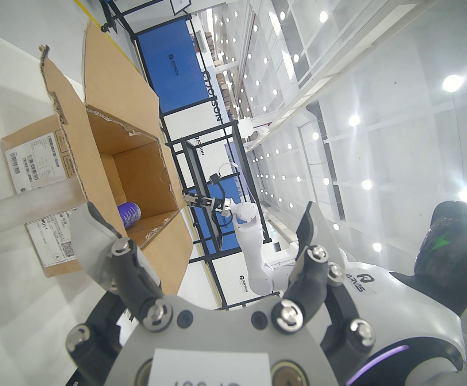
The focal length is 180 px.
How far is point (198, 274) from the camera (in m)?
3.052
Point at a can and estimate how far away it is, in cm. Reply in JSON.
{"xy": [128, 213], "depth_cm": 42.8}
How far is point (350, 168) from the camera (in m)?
3.513
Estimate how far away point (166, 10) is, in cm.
268.6
